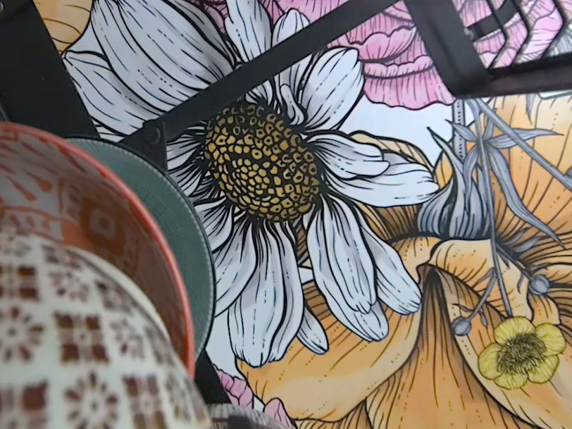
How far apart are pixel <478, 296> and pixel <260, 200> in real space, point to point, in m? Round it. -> 0.19m
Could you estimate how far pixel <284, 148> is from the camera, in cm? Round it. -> 38cm
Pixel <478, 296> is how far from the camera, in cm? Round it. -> 42cm
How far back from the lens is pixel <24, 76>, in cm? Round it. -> 23cm
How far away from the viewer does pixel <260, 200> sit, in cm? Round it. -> 39cm
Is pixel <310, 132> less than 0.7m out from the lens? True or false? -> True
